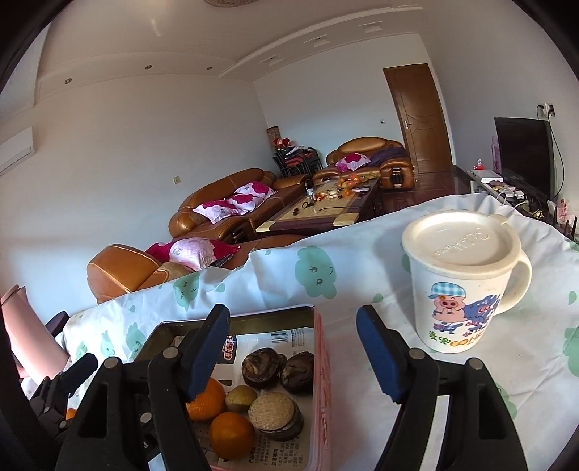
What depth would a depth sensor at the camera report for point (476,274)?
9 centimetres.
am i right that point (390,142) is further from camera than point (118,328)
Yes.
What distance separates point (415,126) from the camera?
311 centimetres.
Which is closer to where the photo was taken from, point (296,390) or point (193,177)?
Point (296,390).
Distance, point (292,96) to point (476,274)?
471 centimetres.
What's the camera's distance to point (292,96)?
368 centimetres.
